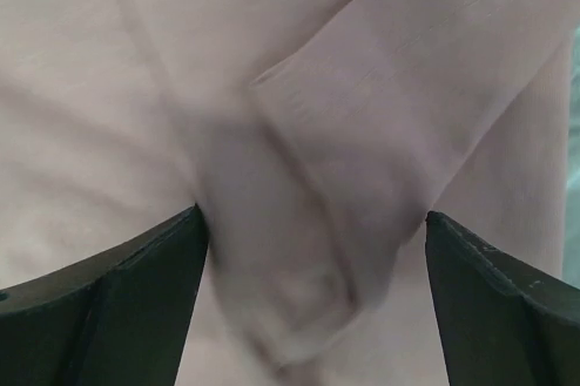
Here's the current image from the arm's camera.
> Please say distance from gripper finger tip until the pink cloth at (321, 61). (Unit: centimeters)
5.0cm.
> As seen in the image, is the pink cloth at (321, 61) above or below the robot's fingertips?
Above.
